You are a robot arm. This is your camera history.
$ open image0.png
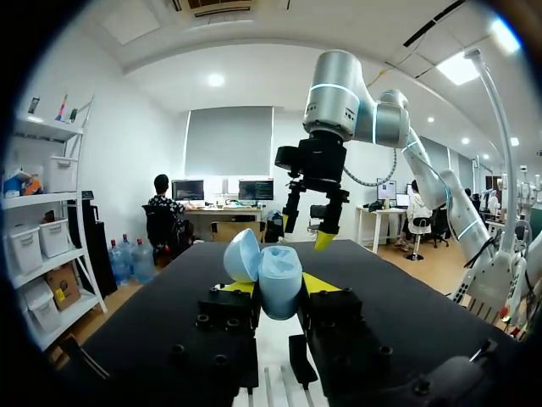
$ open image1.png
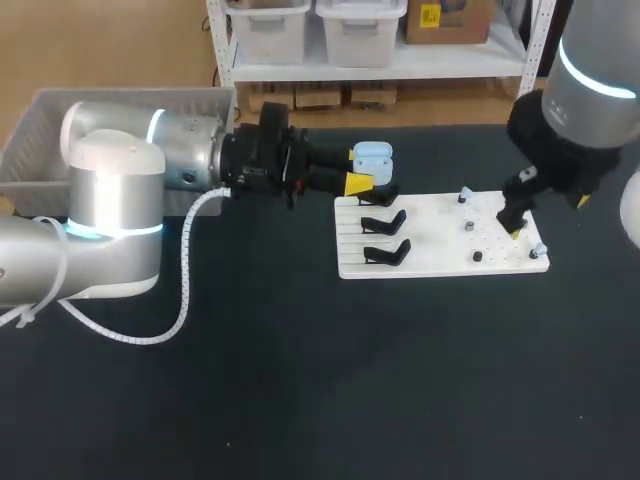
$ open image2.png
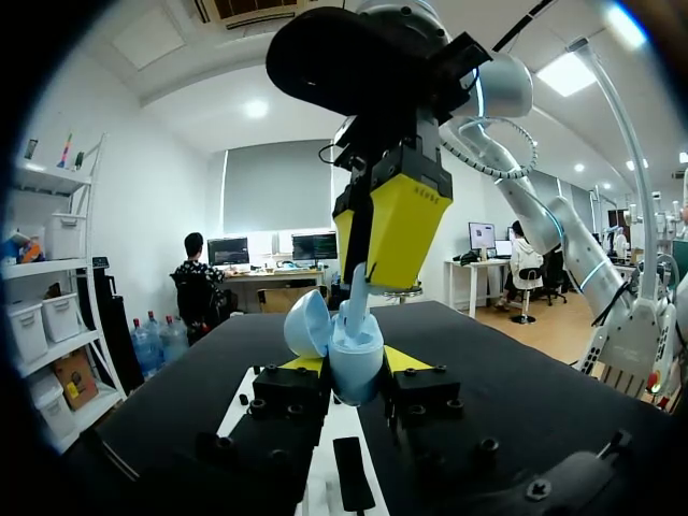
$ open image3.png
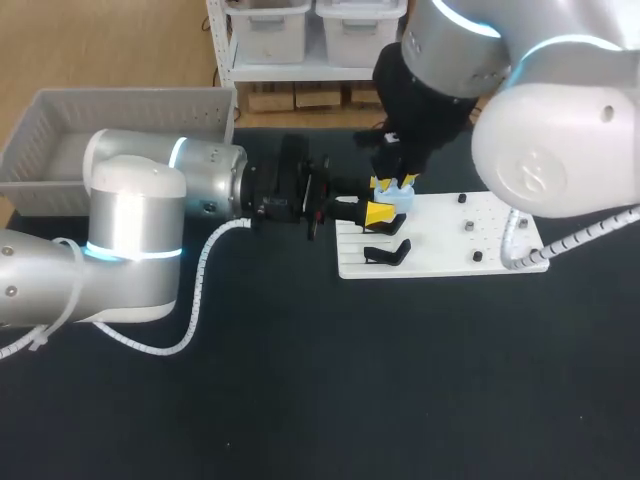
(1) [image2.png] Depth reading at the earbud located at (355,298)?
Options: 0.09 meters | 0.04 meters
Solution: 0.09 meters
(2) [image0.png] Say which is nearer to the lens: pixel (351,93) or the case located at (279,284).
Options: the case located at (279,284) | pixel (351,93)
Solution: the case located at (279,284)
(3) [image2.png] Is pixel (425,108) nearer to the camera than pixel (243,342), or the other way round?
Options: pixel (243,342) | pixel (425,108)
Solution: pixel (425,108)
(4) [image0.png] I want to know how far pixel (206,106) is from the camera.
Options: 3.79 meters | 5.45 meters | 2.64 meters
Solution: 2.64 meters
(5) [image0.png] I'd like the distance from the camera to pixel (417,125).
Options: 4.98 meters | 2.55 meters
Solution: 2.55 meters
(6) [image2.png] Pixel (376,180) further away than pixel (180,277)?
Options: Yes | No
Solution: No
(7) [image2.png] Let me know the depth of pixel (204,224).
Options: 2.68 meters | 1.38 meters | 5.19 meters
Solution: 2.68 meters
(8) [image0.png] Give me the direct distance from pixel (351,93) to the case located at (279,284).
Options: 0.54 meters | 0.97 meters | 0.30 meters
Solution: 0.30 meters
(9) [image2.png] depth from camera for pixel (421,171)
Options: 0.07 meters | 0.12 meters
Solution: 0.07 meters
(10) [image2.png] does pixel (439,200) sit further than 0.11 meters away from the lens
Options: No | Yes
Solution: No
